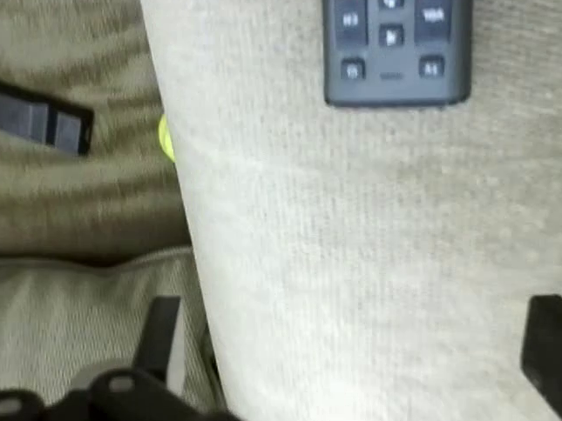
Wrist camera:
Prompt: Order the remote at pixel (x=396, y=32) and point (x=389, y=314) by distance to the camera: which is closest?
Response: remote at pixel (x=396, y=32)

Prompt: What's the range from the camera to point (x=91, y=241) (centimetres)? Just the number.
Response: 64.5

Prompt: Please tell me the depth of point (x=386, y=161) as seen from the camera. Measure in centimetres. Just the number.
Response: 27.2

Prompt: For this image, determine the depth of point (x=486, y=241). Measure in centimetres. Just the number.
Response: 28.4

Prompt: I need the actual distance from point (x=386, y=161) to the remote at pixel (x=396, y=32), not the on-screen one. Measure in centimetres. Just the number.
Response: 6.2

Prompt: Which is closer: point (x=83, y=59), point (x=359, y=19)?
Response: point (x=359, y=19)

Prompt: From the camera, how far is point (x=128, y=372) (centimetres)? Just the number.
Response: 11.5

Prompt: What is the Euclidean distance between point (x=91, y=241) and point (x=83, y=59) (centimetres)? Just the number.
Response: 18.5

